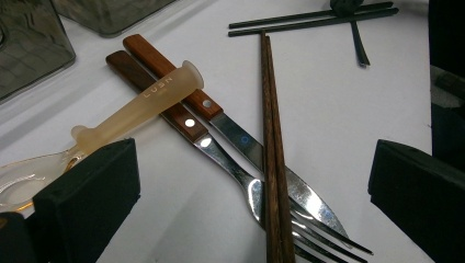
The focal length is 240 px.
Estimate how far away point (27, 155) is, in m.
0.131
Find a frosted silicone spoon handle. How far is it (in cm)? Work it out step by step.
Position in the image: (174, 87)
Edge pixels: (76, 143), (197, 72)
Apparent span = √((197 − 76)² + (143 − 72)²) = 140 px
Actual span ≈ 7.8 cm
Distance from the camera = focal length × actual span ÷ apparent span = 240 × 7.8 ÷ 140 = 13.4 cm
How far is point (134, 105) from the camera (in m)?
0.135
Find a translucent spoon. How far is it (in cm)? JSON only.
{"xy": [26, 175], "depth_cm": 12.3}
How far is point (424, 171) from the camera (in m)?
0.063
